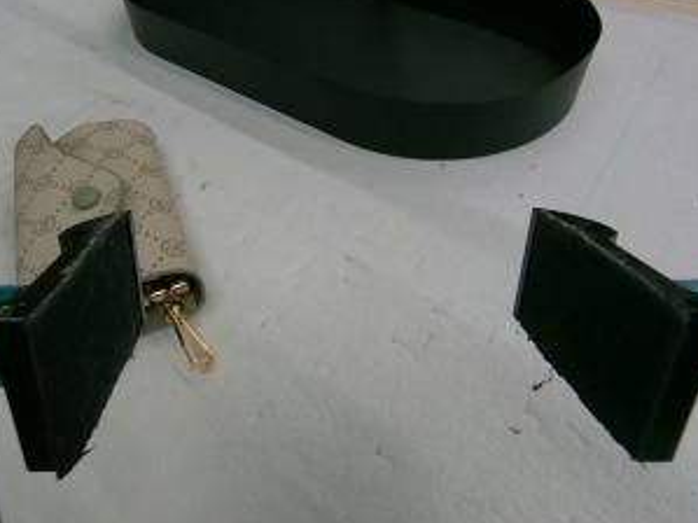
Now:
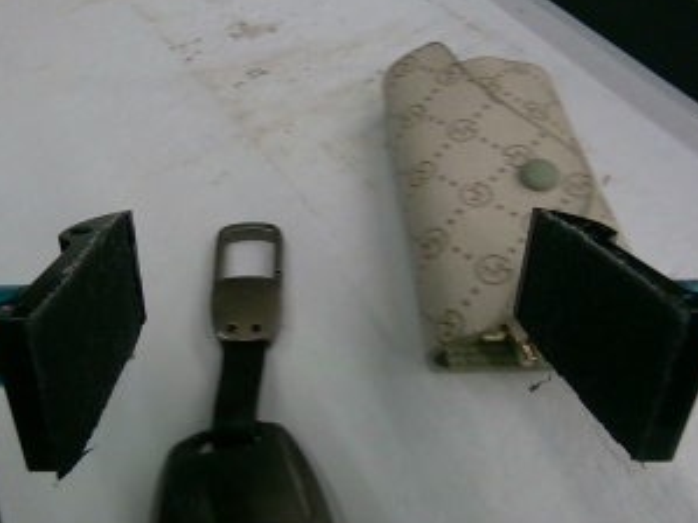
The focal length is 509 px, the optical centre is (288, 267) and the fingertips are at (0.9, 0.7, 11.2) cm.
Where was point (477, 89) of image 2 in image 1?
[56, 151]
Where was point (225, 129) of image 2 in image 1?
out of view
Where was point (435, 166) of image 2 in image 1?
[23, 215]
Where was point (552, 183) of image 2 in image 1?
[95, 201]
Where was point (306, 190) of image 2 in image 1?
out of view
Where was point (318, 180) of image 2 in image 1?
out of view
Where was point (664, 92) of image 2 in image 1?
[257, 111]
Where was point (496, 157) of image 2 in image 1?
[62, 195]
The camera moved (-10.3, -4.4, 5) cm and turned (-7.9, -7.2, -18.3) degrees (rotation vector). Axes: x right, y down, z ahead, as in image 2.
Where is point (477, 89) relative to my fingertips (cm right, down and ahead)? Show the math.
Same point in image 1: (56, 151)
Lens distortion: small
With the camera's turn undone = (56, 151) rotated by (7.9, 7.2, 18.3) degrees = (178, 23)
Parallax in x = 178 - 477 = -299 px
Pixels from centre = 178 - 288 = -110 px
Depth = (focal length · move right - pixels from centre · move ahead) / parallax = (509 · (-10.3) - (-110) · 5) / (-299) = (-5242.7 - (-550)) / (-299) = -4692.7 / (-299) = 15.7 cm
Right of the camera = (x - centre x) · depth / focal length = (477 - 288) · 15.7 / 509 = 5.8 cm
Down from the camera = (y - centre y) · depth / focal length = (89 - 267) · 15.7 / 509 = -5.5 cm
From the fingertips = (right, down, depth) - fingertips = (5.8, -5.5, 15.7) - (0.9, 0.7, 11.2) = (4.9, -6.2, 4.5) cm
Between the fingers? no
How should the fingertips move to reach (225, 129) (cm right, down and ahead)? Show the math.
Same point in image 1: out of view, so can't triangulate
Depth ≈ 18.7 cm
Right of the camera = (x - centre x) · depth / focal length = (225 - 288) · 18.7 / 509 = -2.3 cm
Down from the camera = (y - centre y) · depth / focal length = (129 - 267) · 18.7 / 509 = -5.1 cm
From the fingertips = (right, down, depth) - fingertips = (-2.3, -5.1, 18.7) - (0.9, 0.7, 11.2) = (-3.2, -5.8, 7.5) cm
Between the fingers? no
